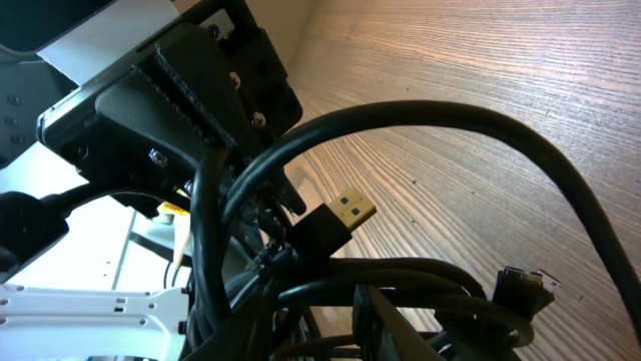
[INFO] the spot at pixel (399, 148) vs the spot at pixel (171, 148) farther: the spot at pixel (399, 148)
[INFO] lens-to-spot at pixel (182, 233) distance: 222.7 centimetres
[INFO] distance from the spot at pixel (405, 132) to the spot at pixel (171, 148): 31.4 centimetres
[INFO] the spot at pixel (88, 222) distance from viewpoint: 239.5 centimetres
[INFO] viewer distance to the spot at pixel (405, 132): 37.5 centimetres
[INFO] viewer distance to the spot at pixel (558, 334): 20.1 centimetres
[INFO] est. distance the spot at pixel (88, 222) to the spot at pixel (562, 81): 289.0 centimetres
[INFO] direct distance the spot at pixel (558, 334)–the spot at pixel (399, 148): 22.7 centimetres
